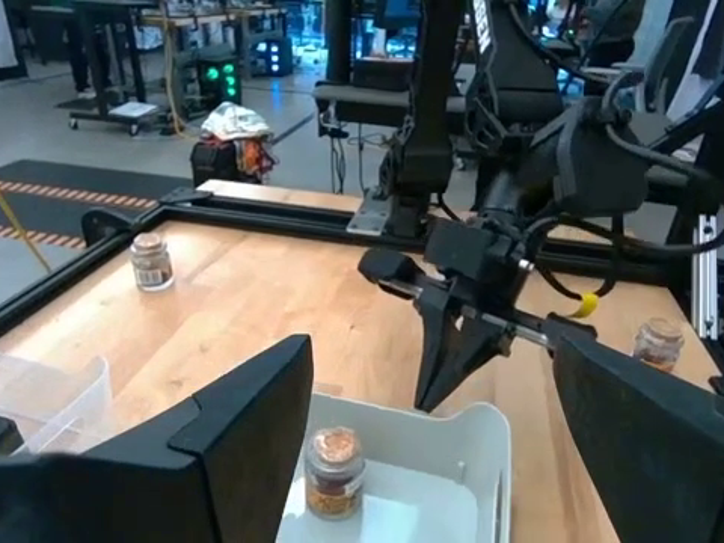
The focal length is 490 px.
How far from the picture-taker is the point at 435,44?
55.0cm

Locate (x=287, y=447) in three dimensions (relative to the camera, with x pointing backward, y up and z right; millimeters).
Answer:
(-90, -32, -14)

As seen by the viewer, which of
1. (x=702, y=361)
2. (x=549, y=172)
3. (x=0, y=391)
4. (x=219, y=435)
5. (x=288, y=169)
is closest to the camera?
(x=219, y=435)

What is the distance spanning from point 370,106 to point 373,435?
729mm

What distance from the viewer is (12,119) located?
4362mm

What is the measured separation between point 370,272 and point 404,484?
0.162 m

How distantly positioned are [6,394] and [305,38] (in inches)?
215.03

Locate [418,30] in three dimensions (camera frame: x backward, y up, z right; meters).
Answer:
(-0.560, 0.277, 0.065)

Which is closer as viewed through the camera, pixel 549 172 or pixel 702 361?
pixel 549 172

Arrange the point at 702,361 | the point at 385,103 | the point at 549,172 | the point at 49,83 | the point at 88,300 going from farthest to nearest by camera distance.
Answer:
the point at 49,83 → the point at 385,103 → the point at 88,300 → the point at 702,361 → the point at 549,172

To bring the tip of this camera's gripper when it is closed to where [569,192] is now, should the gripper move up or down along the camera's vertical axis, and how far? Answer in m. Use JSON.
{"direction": "up", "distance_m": 0.069}

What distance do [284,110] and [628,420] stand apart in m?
4.821

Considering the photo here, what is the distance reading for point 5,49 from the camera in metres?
5.294

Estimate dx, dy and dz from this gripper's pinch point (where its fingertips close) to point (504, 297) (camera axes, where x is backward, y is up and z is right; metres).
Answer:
(-0.236, 0.001, 0.087)

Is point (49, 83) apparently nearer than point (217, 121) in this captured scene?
No

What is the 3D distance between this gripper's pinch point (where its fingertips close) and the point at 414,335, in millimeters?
420

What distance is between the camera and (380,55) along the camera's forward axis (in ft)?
3.159

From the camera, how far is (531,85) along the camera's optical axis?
38.0 centimetres

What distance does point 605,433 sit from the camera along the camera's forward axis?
0.270 ft

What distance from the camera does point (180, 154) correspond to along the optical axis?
3700 mm

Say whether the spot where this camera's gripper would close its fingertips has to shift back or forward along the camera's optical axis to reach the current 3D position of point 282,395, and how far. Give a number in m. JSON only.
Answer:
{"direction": "back", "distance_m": 0.022}

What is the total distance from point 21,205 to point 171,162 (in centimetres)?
101.0

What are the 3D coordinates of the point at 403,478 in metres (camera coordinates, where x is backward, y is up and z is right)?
(-0.365, -0.156, 0.031)

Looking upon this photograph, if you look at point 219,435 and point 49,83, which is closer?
point 219,435

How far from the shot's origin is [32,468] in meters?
0.036

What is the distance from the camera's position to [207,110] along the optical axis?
15.651 ft

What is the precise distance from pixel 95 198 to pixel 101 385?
2.984m
